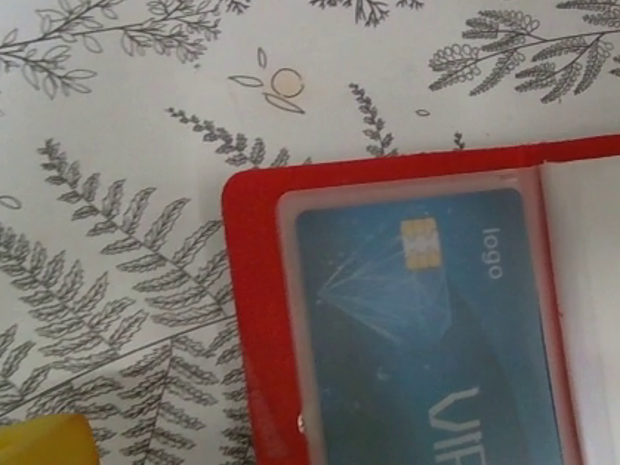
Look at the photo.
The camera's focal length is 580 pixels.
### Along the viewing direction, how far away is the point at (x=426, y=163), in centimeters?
Close to 13.1 centimeters.

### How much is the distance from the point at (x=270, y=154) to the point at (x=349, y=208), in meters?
Estimated: 0.025 meters.

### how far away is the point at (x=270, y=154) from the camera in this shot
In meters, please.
Around 0.138 meters.

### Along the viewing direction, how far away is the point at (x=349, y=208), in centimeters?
About 12.6 centimeters.

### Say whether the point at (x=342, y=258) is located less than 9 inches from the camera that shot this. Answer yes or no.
yes

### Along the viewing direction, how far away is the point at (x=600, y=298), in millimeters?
130 millimeters from the camera.

